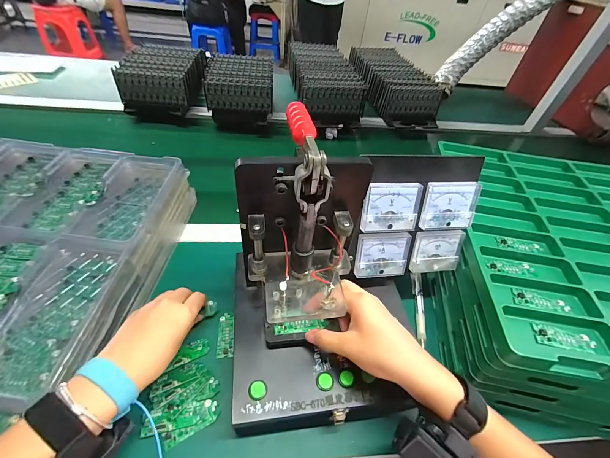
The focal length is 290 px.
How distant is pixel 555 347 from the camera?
0.935 feet

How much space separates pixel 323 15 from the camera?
2.044 meters

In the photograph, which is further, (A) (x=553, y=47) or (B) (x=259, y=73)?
(A) (x=553, y=47)

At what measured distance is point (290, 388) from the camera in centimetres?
29.8

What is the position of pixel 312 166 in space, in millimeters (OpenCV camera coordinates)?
(6, -45, 206)

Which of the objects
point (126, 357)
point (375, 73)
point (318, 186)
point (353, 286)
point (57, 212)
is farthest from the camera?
point (375, 73)

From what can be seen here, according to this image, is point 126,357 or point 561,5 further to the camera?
point 561,5

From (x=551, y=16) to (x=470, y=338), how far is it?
4.141ft

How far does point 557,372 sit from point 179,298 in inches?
15.56

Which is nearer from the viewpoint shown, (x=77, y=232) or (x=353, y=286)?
(x=353, y=286)

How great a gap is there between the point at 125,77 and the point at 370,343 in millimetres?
791

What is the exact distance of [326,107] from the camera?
77.4 cm

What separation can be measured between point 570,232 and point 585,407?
0.296 metres

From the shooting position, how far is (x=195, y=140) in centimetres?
77.4

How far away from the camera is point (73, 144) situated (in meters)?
0.627

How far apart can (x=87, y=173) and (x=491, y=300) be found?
601 mm

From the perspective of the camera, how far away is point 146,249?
1.295 ft

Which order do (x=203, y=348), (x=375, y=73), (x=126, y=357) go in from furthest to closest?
1. (x=375, y=73)
2. (x=203, y=348)
3. (x=126, y=357)

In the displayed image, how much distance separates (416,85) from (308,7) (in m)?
1.772

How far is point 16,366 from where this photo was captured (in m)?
0.289

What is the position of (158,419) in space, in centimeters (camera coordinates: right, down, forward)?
(-15.4, 20.0, 30.3)

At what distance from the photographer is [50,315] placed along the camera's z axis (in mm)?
323

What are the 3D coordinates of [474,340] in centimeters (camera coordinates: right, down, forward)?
(18.9, 12.4, 32.2)
